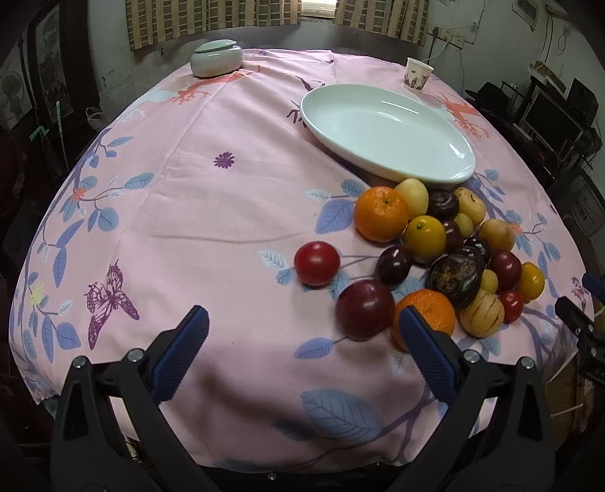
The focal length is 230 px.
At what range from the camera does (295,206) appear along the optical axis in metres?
0.211

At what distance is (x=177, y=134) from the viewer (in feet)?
0.906

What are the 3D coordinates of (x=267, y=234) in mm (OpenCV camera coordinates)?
(-29, -5, 192)

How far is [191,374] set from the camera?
0.117 m

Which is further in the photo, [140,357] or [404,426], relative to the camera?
[404,426]

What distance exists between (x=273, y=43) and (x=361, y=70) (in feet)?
2.403

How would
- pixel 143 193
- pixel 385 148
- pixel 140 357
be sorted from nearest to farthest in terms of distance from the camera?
pixel 140 357 < pixel 143 193 < pixel 385 148

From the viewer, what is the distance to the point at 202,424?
0.098 metres

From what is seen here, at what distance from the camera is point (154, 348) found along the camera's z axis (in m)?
0.068

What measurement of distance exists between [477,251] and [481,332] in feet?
0.241

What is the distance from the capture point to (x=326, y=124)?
285 mm

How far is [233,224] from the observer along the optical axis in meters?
0.196

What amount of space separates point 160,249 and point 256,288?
9.4cm

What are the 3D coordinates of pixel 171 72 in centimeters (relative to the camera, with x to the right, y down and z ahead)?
(-73.5, -94.4, 89.8)

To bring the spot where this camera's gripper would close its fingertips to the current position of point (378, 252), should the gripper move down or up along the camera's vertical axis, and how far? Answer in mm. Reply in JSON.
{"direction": "up", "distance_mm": 25}

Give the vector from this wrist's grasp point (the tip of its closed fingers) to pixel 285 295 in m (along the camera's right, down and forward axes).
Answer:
(-0.012, 0.005, 0.033)

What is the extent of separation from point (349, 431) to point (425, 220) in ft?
0.520

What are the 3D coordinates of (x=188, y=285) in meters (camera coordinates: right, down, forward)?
(-0.087, 0.034, 0.161)

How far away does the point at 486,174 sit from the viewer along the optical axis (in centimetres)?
27.9

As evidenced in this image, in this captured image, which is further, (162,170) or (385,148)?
(385,148)

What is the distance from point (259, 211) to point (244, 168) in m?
0.067

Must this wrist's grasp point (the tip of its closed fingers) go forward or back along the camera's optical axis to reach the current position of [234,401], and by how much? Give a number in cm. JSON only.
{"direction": "back", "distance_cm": 2.1}

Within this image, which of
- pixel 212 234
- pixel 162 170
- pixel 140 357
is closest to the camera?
pixel 140 357

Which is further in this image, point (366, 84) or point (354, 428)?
point (366, 84)

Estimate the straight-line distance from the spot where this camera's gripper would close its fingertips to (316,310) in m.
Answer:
0.033

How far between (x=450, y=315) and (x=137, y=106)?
0.593 m

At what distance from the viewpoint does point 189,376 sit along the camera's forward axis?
0.382ft
